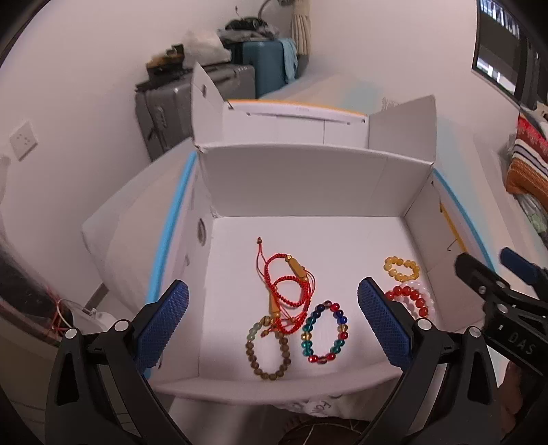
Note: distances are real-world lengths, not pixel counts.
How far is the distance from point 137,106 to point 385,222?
83.6 centimetres

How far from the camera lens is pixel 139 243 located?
0.912ft

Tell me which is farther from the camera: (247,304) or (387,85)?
(387,85)

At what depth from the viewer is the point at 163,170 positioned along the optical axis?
1.351ft

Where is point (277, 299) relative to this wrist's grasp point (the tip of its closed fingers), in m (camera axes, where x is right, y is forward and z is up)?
(0.006, 0.099, -0.050)

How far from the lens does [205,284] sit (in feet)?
0.803

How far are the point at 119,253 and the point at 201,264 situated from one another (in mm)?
166

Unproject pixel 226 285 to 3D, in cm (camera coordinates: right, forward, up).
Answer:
(-5.5, 24.5, -7.4)

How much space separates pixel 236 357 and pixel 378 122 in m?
0.512

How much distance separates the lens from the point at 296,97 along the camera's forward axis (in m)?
0.689

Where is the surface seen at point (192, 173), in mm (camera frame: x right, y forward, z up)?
(-82, 202, 53)

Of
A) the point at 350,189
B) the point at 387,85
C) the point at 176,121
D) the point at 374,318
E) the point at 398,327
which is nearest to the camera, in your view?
the point at 398,327

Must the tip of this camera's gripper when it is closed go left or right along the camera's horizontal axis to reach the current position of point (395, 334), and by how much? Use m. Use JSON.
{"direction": "right", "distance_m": 0.050}

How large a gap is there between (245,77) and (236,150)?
0.686m

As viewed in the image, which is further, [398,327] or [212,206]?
[212,206]

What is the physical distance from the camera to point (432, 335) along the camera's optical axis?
5.4cm

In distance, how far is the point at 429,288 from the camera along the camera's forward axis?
242 millimetres

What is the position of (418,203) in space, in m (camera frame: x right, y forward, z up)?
(0.242, 0.287, 0.035)

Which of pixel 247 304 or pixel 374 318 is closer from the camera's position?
pixel 374 318

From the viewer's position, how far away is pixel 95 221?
0.340 meters

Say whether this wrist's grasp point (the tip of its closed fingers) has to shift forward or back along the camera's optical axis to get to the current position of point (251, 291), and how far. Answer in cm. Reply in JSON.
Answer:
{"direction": "forward", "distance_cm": 11.1}

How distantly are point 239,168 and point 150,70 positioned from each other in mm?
709

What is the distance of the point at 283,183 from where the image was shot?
26.8cm

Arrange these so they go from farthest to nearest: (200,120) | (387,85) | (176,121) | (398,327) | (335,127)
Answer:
(387,85) → (176,121) → (335,127) → (200,120) → (398,327)

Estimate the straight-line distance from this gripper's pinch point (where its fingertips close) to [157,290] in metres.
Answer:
0.077

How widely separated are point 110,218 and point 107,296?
699 mm

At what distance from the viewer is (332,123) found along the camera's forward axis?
1.417ft
